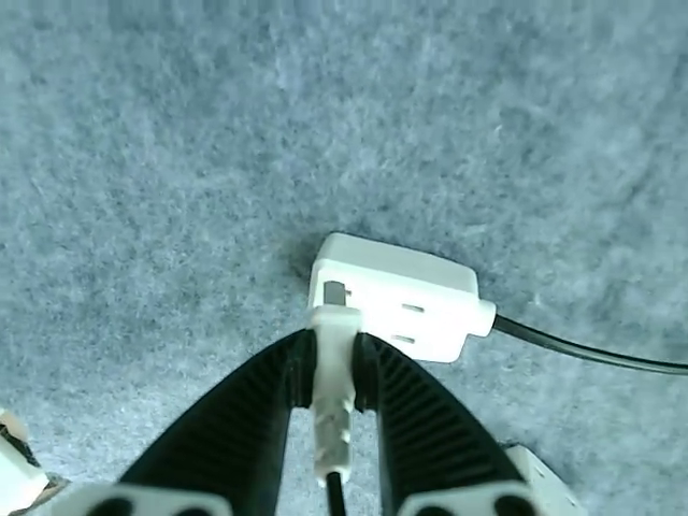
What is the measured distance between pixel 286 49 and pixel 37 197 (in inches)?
3.81

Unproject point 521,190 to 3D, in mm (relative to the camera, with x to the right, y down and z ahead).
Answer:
(49, -20, 143)

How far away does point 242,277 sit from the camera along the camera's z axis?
0.165 meters

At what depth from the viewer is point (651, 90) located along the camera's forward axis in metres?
0.128

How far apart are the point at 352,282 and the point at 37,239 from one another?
112 mm

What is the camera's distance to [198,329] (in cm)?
17.5

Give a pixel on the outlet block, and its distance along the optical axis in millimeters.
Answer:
[414,289], 138 millimeters

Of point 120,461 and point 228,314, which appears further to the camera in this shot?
point 120,461

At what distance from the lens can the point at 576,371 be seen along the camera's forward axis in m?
0.171

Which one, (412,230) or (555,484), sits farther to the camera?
(555,484)

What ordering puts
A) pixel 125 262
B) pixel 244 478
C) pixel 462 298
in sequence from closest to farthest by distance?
pixel 244 478
pixel 462 298
pixel 125 262

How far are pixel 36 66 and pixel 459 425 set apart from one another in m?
0.151

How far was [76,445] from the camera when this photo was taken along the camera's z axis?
20.5 cm

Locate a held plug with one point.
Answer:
(333, 429)

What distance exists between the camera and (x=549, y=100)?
0.132 metres

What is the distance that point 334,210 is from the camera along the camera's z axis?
0.498 ft

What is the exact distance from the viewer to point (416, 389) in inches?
4.17

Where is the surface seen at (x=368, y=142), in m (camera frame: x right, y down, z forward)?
(0.003, -0.034, 0.142)

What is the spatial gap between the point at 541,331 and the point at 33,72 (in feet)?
0.579
